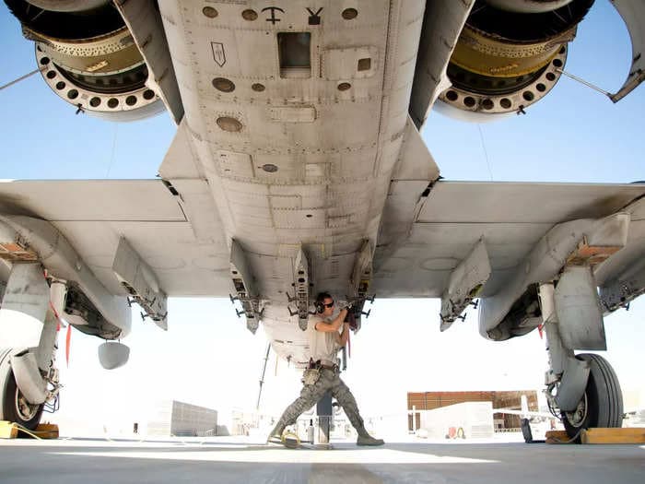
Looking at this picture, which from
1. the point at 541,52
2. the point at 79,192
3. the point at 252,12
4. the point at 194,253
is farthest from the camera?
the point at 194,253

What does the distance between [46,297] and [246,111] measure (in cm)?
660

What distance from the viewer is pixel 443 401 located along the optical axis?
47781 millimetres

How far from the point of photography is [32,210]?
974 centimetres

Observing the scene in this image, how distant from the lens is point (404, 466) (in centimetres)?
344

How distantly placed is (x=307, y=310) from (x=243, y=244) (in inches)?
70.7

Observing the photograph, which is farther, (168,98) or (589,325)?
(589,325)

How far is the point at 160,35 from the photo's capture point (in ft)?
20.1

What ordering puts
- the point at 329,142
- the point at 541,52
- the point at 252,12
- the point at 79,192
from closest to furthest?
the point at 252,12
the point at 329,142
the point at 541,52
the point at 79,192

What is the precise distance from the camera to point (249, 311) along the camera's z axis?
33.2 ft

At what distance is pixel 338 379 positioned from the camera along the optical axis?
7824 millimetres

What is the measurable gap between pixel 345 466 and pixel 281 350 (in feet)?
37.9

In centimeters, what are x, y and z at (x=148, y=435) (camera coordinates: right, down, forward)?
(-559, 623, 1605)

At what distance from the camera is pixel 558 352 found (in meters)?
9.72

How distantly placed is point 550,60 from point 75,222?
9358 mm

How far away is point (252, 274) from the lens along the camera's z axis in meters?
9.37

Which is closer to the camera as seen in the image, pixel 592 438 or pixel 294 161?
pixel 294 161

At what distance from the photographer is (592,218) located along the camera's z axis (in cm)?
974

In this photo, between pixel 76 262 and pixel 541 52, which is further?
pixel 76 262

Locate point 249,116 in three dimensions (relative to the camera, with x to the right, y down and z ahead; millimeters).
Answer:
(-871, -1489, 5926)

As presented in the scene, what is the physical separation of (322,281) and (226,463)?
5.87 meters

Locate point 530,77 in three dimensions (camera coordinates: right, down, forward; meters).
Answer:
(3.57, -2.81, 8.55)

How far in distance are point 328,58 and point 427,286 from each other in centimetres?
865
